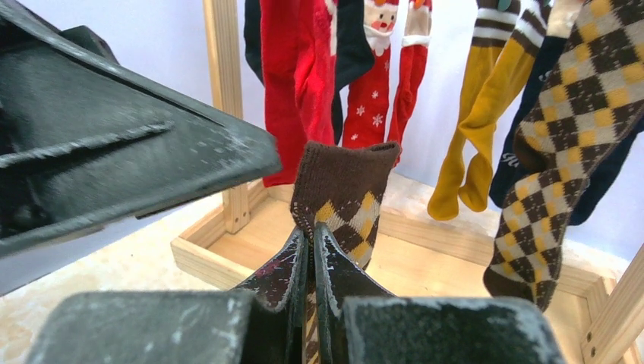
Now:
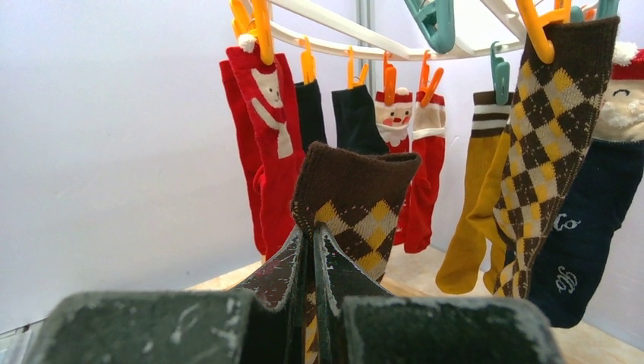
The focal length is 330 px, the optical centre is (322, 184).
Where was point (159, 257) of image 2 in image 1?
hidden
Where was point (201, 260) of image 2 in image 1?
hidden
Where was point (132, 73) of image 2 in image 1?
out of view
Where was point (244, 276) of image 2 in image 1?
[193, 215]
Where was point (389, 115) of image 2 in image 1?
[378, 17]
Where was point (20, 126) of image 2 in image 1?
out of view
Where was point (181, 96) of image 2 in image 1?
out of view
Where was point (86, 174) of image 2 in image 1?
out of view
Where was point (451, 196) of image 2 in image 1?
hidden
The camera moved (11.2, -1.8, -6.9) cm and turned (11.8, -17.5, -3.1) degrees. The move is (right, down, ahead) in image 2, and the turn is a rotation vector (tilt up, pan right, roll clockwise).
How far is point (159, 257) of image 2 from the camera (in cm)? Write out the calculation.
Match in image 1: hidden, so can't triangulate
Estimated depth ~ 69.0 cm
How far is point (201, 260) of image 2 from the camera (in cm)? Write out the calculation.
Match in image 1: hidden, so can't triangulate
Estimated depth ~ 74.0 cm
